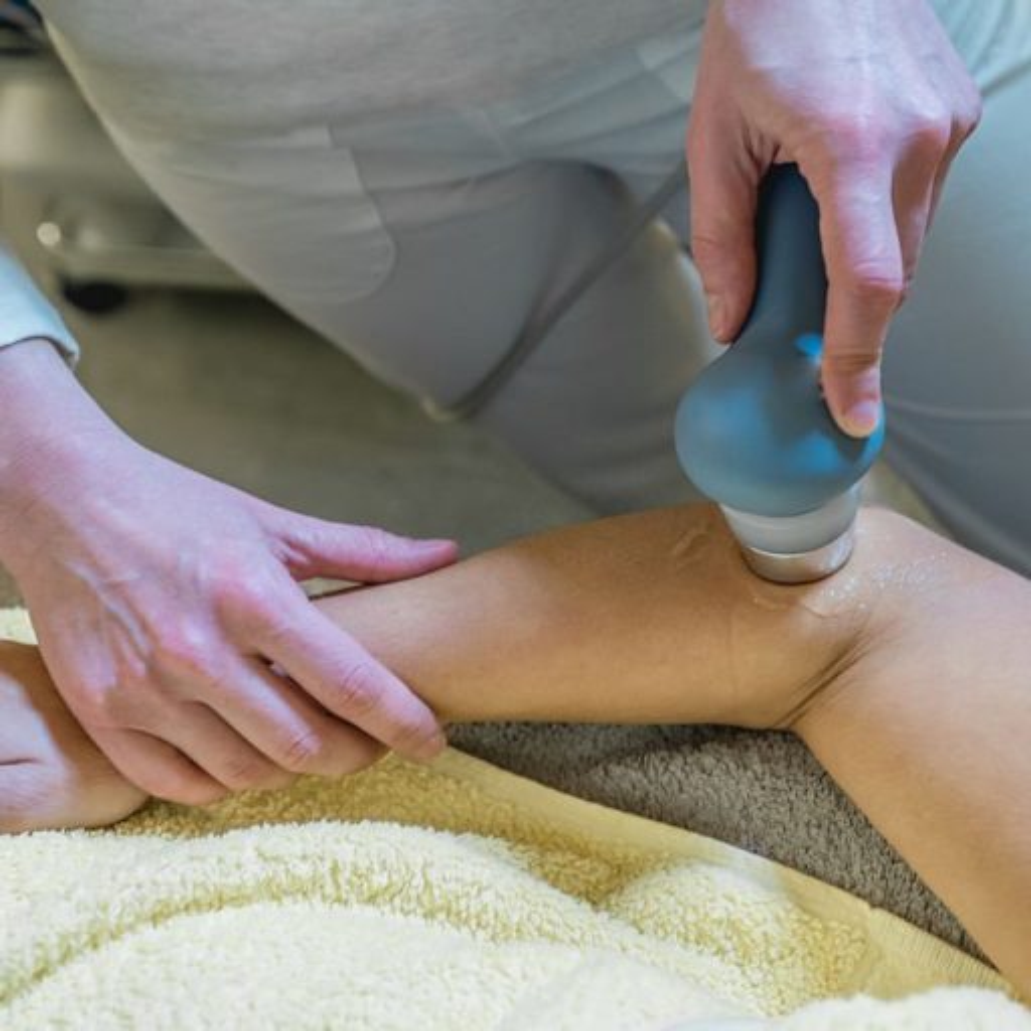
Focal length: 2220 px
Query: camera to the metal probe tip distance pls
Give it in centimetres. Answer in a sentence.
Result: The metal probe tip has a depth from the camera of 76.6 cm.
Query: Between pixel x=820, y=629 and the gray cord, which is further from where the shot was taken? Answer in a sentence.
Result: Comparing pixel x=820, y=629 and the gray cord, the more distant object is the gray cord.
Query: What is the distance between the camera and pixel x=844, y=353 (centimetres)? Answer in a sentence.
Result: The range from the camera to pixel x=844, y=353 is 69.1 cm.
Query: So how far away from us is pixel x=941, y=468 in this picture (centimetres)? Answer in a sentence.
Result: Pixel x=941, y=468 lies at roughly 93.7 cm from the camera.
